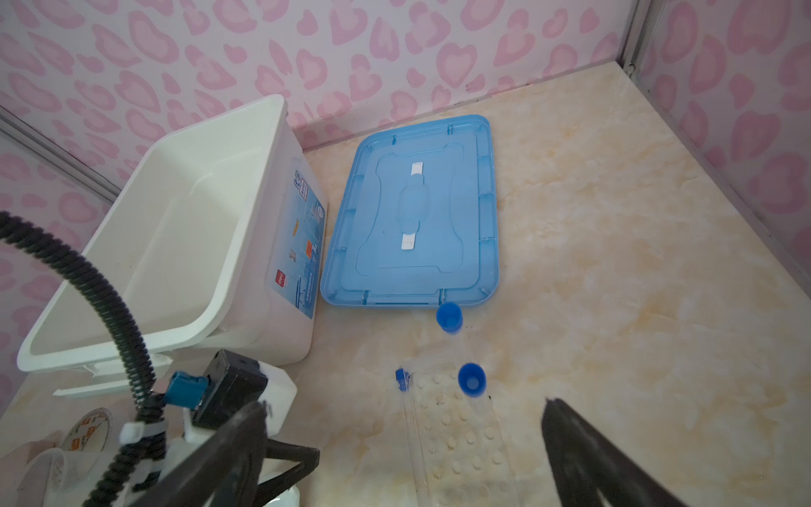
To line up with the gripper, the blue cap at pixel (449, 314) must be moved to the left in this image.
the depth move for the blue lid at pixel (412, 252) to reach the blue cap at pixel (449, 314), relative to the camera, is closer
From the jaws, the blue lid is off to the right as seen in the photo.
